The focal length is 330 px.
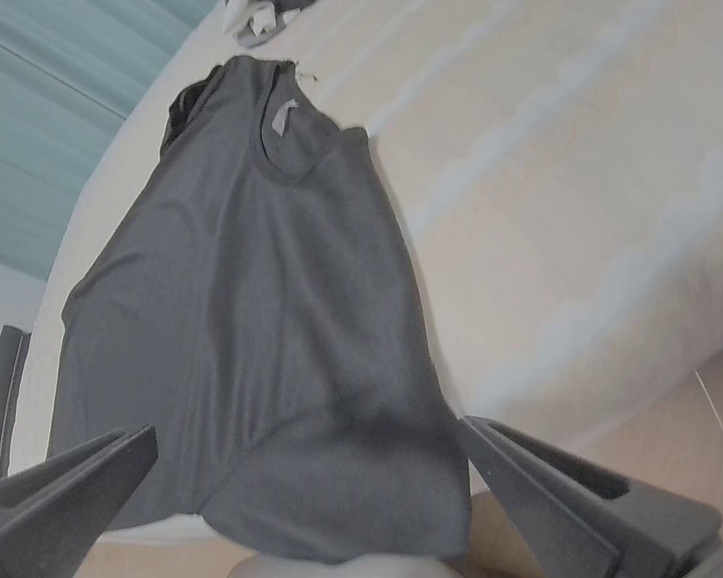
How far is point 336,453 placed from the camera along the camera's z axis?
0.434 feet

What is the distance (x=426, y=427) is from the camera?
0.400ft

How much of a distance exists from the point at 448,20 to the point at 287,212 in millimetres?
172

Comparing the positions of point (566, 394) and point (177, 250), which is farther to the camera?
point (177, 250)

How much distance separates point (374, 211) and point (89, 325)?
0.476 m

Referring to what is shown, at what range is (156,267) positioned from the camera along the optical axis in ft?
0.981

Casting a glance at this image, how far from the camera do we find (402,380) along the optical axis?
12.7 cm

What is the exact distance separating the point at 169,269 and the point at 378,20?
0.966ft

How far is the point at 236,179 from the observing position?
0.820 ft

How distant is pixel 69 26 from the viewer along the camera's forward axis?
827 mm

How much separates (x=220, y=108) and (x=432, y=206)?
33.2cm

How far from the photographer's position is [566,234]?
11.5cm

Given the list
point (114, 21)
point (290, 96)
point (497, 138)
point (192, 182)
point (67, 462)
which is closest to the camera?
point (67, 462)

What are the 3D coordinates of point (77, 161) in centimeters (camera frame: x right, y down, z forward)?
(-157.5, -71.0, 134.0)

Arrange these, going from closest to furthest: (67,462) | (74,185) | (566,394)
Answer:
1. (67,462)
2. (566,394)
3. (74,185)

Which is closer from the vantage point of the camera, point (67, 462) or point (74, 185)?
point (67, 462)

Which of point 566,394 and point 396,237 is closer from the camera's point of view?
point 566,394

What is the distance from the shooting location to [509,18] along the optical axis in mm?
154

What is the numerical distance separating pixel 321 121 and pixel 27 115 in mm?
1997

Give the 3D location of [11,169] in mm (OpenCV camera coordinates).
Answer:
(-1990, -667, 1156)

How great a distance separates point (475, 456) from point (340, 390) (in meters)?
0.064

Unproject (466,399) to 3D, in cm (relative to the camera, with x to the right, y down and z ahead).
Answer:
(4.0, 4.1, 12.2)

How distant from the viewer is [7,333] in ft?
4.856
